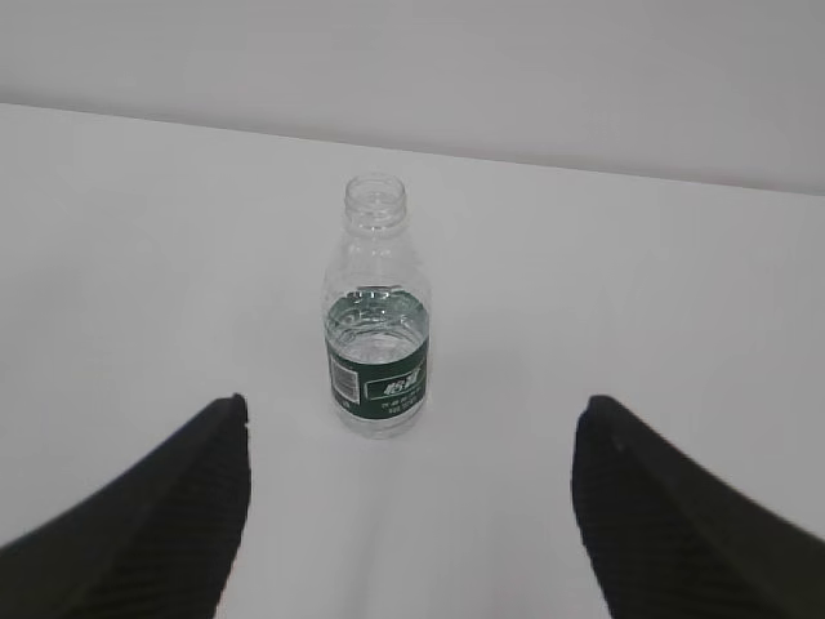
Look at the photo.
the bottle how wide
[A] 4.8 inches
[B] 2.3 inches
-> [B]
